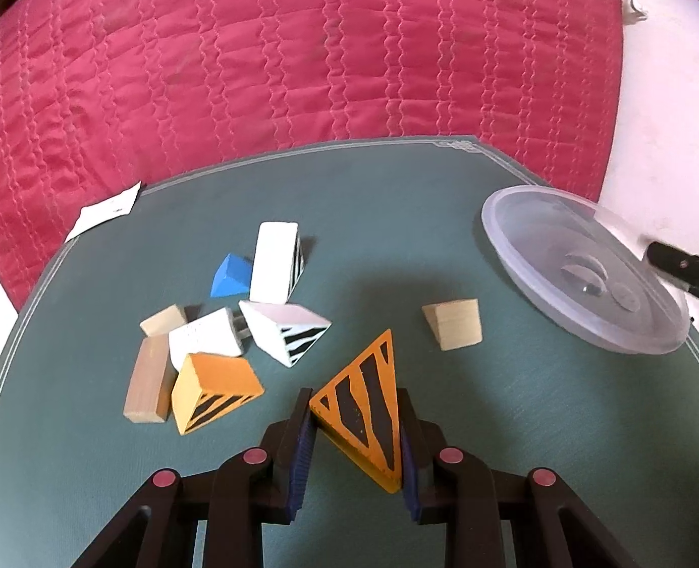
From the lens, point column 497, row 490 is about 60 mm away.
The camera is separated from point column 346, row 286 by 227 mm.
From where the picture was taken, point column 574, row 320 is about 152 mm away.
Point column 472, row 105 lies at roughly 503 mm from the camera.
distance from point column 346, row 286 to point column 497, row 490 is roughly 179 mm
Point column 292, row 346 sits 170 mm from the camera.
